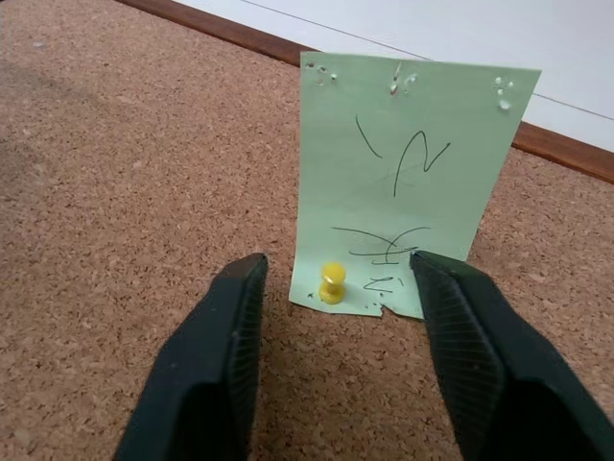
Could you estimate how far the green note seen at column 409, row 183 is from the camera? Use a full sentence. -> Measured from the camera, the green note seen at column 409, row 183 is 0.105 m away.
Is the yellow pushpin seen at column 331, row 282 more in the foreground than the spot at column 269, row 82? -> Yep.
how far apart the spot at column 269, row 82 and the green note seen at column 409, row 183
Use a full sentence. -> The vector from the spot at column 269, row 82 to the green note seen at column 409, row 183 has a length of 0.108 m.
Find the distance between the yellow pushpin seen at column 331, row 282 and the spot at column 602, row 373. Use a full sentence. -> Measured point to point, the yellow pushpin seen at column 331, row 282 and the spot at column 602, row 373 are 0.078 m apart.
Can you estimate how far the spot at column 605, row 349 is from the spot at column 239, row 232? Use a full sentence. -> From the spot at column 239, row 232 to the spot at column 605, row 349 it is 0.114 m.
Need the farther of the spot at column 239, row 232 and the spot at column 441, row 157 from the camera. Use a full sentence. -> For the spot at column 239, row 232 versus the spot at column 441, row 157, the deeper object is the spot at column 239, row 232.
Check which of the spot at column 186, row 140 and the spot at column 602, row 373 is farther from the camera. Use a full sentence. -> In this photo, of the spot at column 186, row 140 and the spot at column 602, row 373, the more distant one is the spot at column 186, row 140.
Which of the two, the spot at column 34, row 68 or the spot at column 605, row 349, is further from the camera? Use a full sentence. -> Of the spot at column 34, row 68 and the spot at column 605, row 349, the one farther from the camera is the spot at column 34, row 68.
